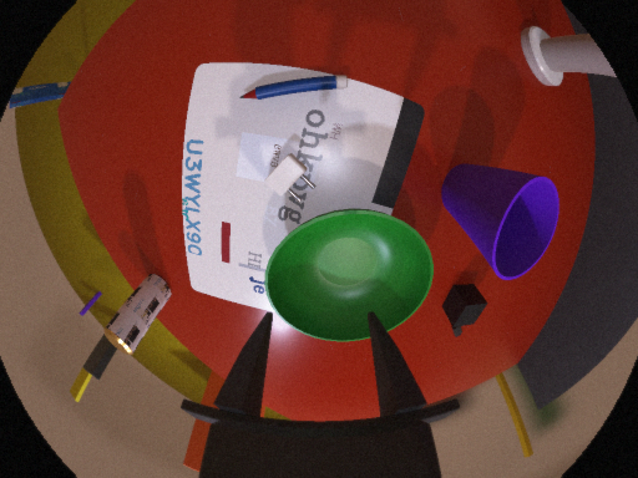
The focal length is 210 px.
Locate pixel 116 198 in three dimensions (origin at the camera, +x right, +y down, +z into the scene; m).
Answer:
(-0.301, -0.060, 0.207)

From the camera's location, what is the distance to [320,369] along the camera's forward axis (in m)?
0.377

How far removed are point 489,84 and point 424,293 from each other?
9.95 inches

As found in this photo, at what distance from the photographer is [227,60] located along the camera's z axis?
14.0cm

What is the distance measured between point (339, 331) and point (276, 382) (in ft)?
1.060

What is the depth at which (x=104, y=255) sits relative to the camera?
1312mm

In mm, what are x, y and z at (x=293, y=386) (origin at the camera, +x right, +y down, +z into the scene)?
(-63, 365, 432)

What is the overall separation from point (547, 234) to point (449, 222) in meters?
0.121

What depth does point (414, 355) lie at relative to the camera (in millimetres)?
357

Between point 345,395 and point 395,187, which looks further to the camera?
point 345,395

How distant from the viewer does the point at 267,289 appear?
19.8 centimetres

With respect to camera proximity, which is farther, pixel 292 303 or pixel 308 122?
pixel 292 303

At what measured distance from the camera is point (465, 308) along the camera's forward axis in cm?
22.7

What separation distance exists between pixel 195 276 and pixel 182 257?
3.5cm

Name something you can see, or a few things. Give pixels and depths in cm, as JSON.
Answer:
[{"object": "bowl", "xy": [348, 274], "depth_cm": 25.0}, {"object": "block", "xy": [464, 305], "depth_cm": 23.0}, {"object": "can", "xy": [137, 314], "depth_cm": 20.1}, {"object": "cup", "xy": [490, 207], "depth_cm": 11.5}, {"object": "marker", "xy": [298, 86], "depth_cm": 14.7}, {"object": "charger", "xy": [288, 176], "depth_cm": 18.4}]

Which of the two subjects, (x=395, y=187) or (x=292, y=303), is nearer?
(x=395, y=187)

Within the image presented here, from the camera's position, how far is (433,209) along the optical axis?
0.212 metres

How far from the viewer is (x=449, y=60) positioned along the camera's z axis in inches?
5.14
